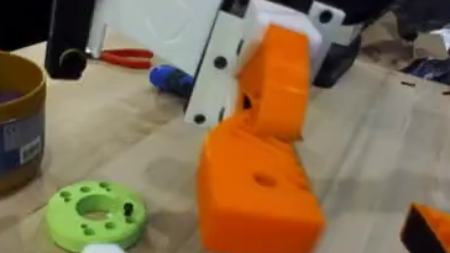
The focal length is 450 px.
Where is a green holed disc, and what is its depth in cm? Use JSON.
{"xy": [97, 214], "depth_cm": 42.4}
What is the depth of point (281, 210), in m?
0.146
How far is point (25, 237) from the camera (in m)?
0.392
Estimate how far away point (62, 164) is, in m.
0.488
